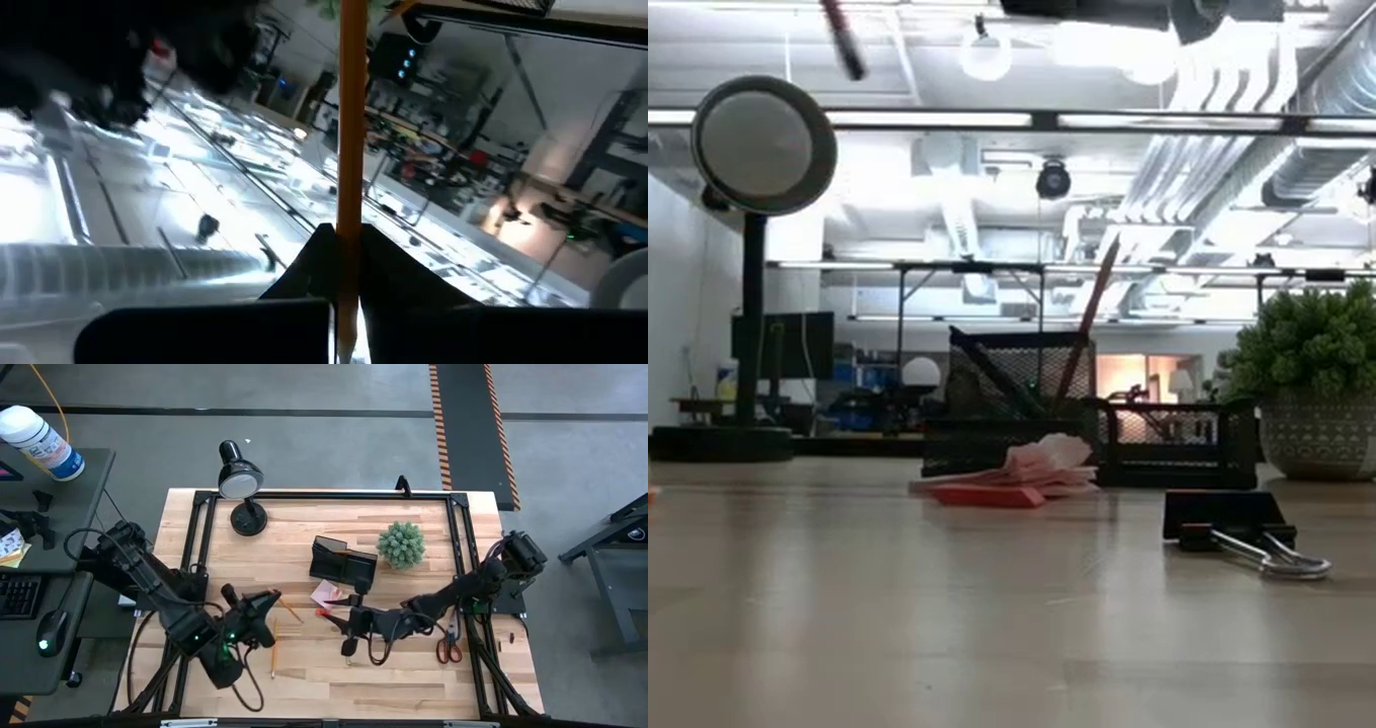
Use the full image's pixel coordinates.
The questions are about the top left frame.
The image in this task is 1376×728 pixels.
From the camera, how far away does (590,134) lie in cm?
262.3

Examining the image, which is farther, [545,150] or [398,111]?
[398,111]

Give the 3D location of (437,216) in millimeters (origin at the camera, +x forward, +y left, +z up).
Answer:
(3867, -1318, -380)

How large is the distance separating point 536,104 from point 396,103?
147.8cm

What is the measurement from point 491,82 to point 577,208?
54.26 inches

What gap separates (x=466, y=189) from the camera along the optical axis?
139.49 inches

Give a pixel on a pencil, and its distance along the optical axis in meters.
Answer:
[352, 120], 0.091 meters

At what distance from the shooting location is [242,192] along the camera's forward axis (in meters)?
4.63

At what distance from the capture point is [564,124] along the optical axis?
109.12 inches

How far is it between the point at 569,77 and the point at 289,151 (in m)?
4.04

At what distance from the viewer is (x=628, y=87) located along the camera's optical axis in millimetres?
2333

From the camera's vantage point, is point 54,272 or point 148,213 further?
point 148,213

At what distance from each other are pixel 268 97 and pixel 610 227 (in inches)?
200.51

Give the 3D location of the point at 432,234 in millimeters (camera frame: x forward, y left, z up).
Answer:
(3986, -1285, -614)

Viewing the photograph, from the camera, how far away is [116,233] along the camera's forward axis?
10.794 ft

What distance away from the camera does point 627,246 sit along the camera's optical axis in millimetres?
2525

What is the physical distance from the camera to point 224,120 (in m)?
5.94

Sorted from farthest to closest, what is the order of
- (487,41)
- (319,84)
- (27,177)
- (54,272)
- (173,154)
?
(319,84) → (173,154) → (27,177) → (487,41) → (54,272)
